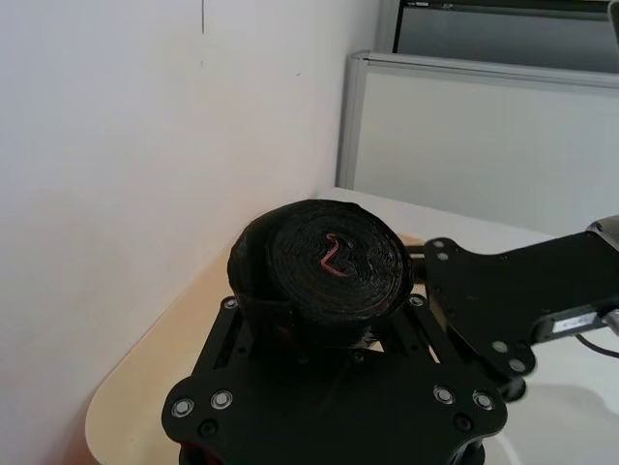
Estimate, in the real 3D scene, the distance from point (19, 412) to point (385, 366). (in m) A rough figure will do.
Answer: 0.25 m
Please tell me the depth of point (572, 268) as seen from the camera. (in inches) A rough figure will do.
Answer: 7 in
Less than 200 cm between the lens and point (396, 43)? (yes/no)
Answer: Yes
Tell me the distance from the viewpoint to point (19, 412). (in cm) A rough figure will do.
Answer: 24 cm
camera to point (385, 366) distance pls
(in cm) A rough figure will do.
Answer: 12 cm
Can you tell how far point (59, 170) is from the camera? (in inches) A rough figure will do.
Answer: 9 in
